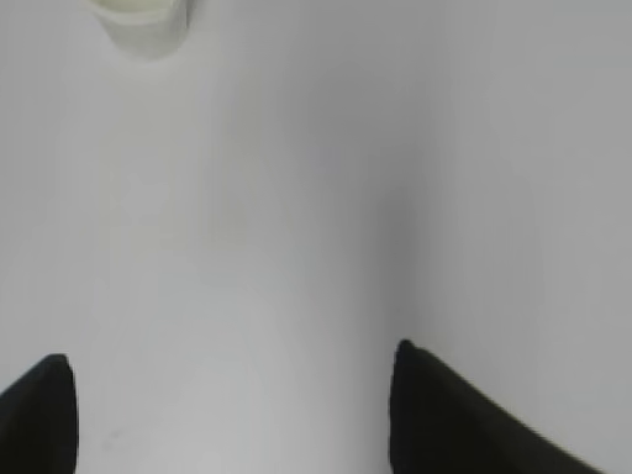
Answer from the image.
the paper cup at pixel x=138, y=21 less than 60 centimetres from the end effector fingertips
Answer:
Yes
